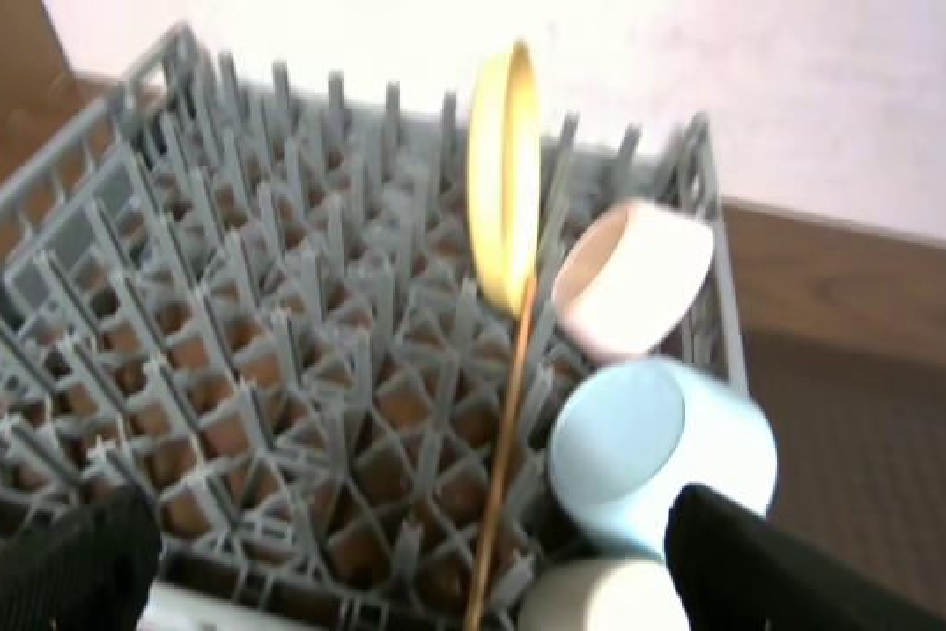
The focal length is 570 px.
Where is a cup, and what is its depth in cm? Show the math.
Location: (659, 430)
Edges: (557, 497), (757, 409)
Span in the image = sqrt((757 - 557)^2 + (497 - 409)^2) = 219 px
True span ≈ 11.1 cm
Distance = focal length * true span / span in the image = 570 * 11.1 / 219 = 28.9 cm
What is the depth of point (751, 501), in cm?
26.5
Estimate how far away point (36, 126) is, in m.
0.586
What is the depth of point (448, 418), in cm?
39.0
